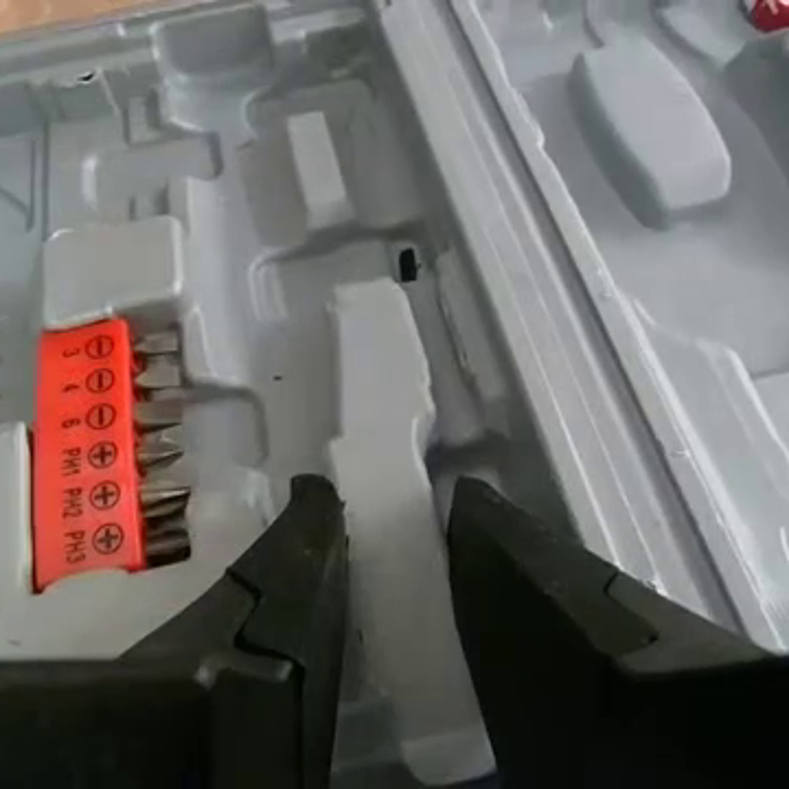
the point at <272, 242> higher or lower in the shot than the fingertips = higher
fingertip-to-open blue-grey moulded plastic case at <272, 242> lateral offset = 24 mm left
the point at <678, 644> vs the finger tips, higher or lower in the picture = lower
